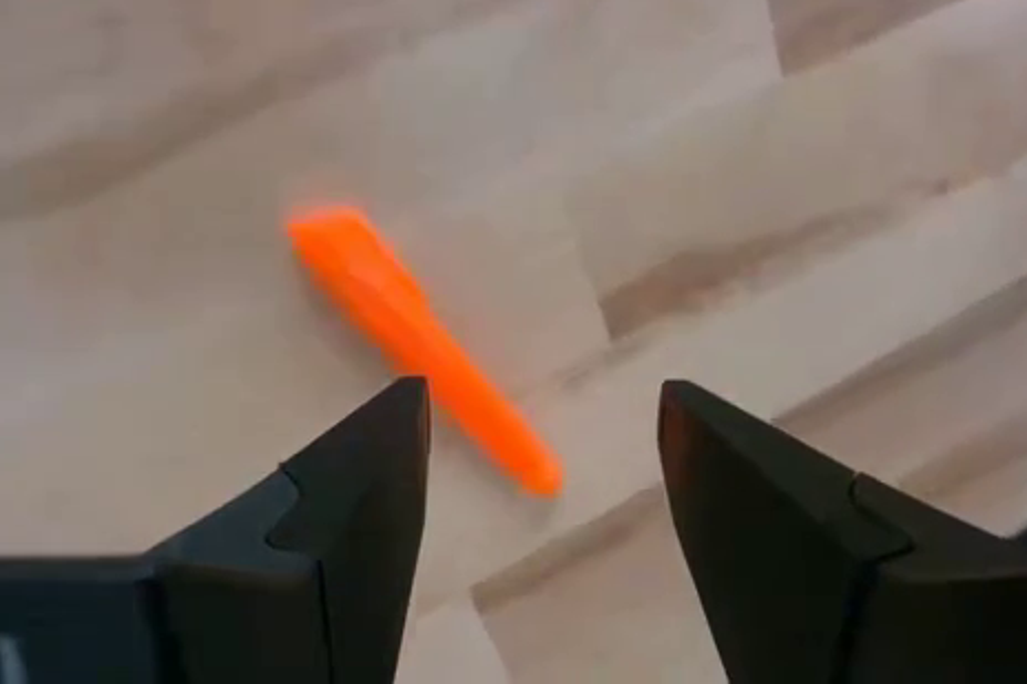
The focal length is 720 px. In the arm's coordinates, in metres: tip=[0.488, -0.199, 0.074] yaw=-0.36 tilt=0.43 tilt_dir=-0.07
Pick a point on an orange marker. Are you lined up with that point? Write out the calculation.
Orange marker: pixel (346, 255)
Spot straight below the gripper: (440, 328)
Offset right in the image ≈ -0.020 m
Offset up in the image ≈ 0.018 m
Image right, in the arm's axes = (cos(yaw), sin(yaw)) = (cos(-0.36), sin(-0.36)) = (0.936, -0.352)
Image up, in the arm's axes = (-sin(yaw), cos(yaw)) = (0.352, 0.936)
Move = offset right × image right + offset up × image up = -0.020 × (0.936, -0.352) + 0.018 × (0.352, 0.936) = (-0.012, 0.024) m
Goal = tip + move = (0.488, -0.199) + (-0.012, 0.024) = (0.476, -0.175) m
Length of the move = √((-0.012)² + 0.024²) = 0.027 m
Lined up (within 0.02 m)? 0.027 ≥ 0.02, so no
